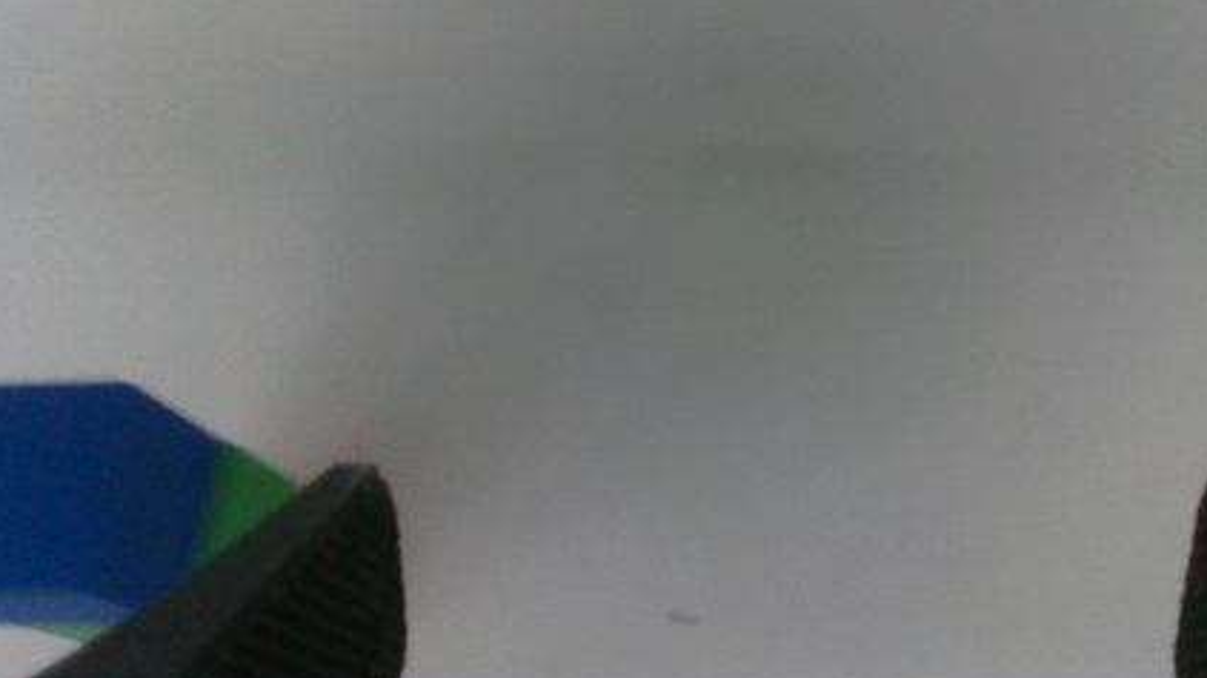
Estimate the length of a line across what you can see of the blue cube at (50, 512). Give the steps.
Actual size ≈ 6.4 cm
Edges: (23, 623), (82, 384)
Size in the image = √((82 − 23)² + (623 − 384)²) = 246 px
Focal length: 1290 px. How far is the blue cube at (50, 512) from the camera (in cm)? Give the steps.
Distance from the camera = focal length × actual size / size in the image = 1290 × 6.4 / 246 = 33.6 cm
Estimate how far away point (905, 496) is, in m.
0.440
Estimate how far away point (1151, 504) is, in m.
0.433
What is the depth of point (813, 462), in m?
0.448
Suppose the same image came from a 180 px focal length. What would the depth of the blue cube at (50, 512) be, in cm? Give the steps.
Distance from the camera = focal length × actual size / size in the image = 180 × 6.4 / 246 = 4.7 cm
